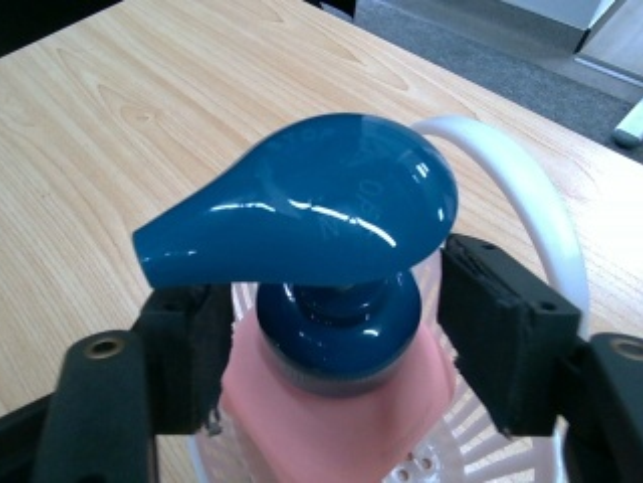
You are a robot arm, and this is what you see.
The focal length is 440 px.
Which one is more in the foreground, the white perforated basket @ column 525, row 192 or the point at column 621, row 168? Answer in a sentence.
Between the white perforated basket @ column 525, row 192 and the point at column 621, row 168, the lens is nearest to the white perforated basket @ column 525, row 192.
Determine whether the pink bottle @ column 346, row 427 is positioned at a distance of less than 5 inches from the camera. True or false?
True.
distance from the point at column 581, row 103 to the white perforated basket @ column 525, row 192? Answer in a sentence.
Taking depth into account, the point at column 581, row 103 and the white perforated basket @ column 525, row 192 are 56.8 inches apart.
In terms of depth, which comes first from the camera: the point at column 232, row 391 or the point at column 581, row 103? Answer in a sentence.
Of the point at column 232, row 391 and the point at column 581, row 103, the one in front from the camera's view is the point at column 232, row 391.
